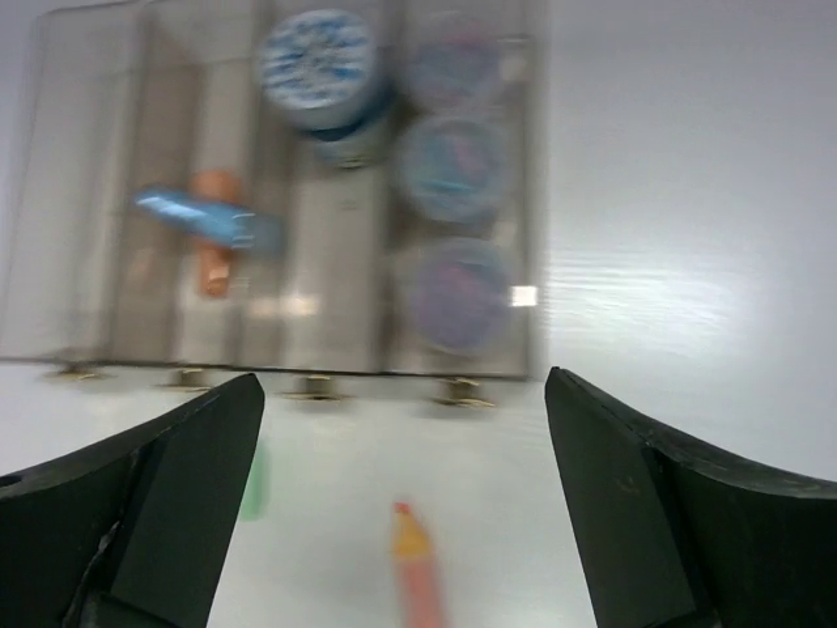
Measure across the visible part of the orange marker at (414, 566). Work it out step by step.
Real size ≈ 2.1 cm
Edges: (396, 569), (434, 563)
Size in pixels = √((434 − 396)² + (569 − 563)²) = 38 px
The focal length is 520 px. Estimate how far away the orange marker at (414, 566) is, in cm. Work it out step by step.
Depth = focal length × real size ÷ size in pixels = 520 × 2.1 ÷ 38 = 28.7 cm
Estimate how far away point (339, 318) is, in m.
0.324
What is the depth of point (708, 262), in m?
0.291
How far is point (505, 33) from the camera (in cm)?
33.4
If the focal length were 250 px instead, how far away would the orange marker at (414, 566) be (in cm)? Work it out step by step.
Depth = focal length × real size ÷ size in pixels = 250 × 2.1 ÷ 38 = 13.8 cm
